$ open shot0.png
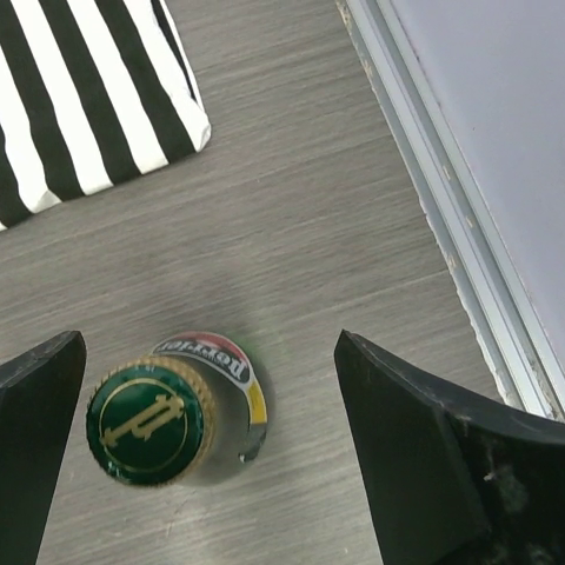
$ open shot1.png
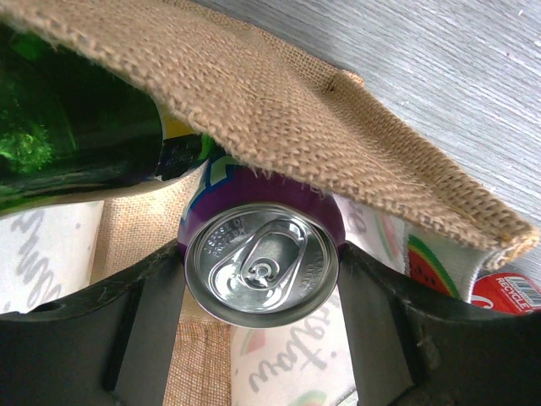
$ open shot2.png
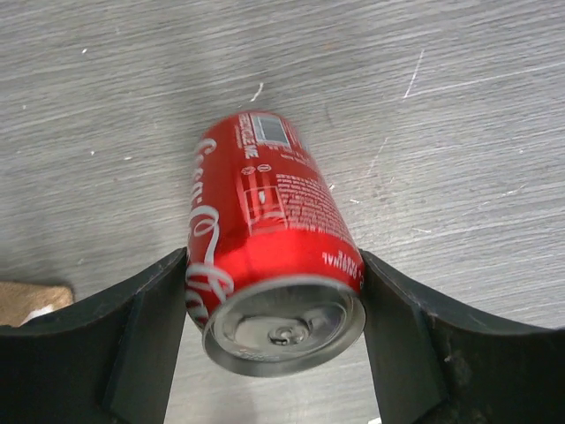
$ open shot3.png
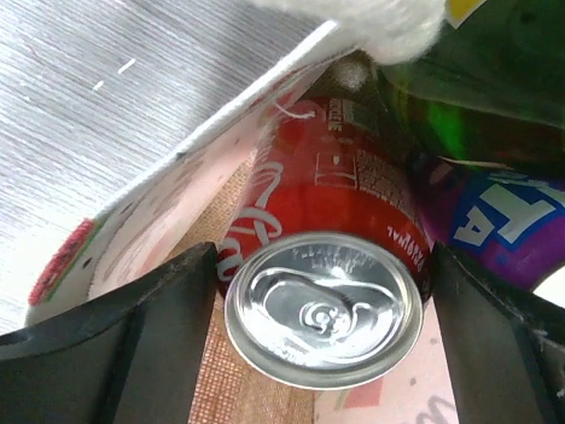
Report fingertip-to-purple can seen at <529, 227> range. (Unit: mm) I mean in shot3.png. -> 61
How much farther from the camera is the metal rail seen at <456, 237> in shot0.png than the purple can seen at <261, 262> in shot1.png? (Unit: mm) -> 174
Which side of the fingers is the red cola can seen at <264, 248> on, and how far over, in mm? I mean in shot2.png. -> 2 left
